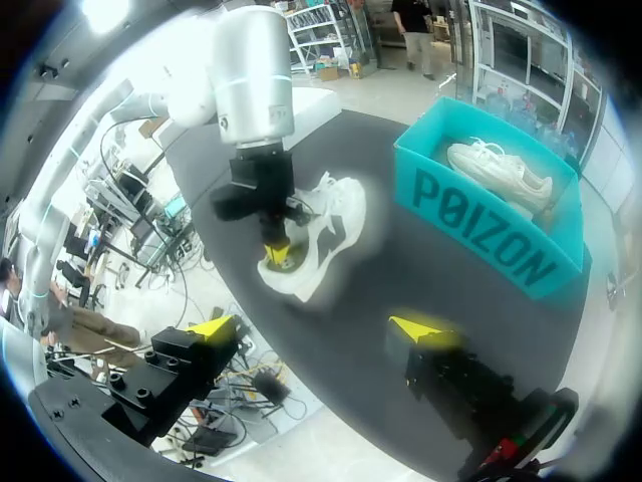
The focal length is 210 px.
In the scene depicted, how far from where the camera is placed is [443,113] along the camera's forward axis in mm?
394

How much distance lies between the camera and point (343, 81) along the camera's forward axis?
2605mm

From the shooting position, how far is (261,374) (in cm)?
94.7

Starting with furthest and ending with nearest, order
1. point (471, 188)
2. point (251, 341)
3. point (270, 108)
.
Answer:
1. point (251, 341)
2. point (471, 188)
3. point (270, 108)

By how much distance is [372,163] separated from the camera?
51.8 cm

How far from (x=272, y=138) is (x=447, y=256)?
14.42 inches

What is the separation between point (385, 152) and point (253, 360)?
1.142 meters

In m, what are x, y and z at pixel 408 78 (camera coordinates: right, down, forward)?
(1.416, -2.466, 2.212)

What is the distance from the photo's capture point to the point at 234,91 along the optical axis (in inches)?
6.83

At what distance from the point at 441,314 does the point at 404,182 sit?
25.6cm

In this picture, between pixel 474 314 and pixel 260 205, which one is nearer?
pixel 260 205

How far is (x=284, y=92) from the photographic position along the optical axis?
19.7 centimetres

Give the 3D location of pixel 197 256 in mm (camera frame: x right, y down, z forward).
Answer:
(-1040, 114, 1680)

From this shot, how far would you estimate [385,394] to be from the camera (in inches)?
10.99

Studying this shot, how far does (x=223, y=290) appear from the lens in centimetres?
142.3

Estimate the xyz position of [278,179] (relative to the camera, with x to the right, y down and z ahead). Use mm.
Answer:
(-45, -82, 258)

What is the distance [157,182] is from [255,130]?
165.09 inches

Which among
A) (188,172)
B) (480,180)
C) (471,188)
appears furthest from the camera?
(188,172)

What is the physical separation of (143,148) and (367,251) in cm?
531.3

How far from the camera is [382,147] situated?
1.765 feet

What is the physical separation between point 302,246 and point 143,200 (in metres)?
2.533

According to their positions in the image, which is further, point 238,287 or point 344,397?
point 238,287

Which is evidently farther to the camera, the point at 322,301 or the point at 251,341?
the point at 251,341
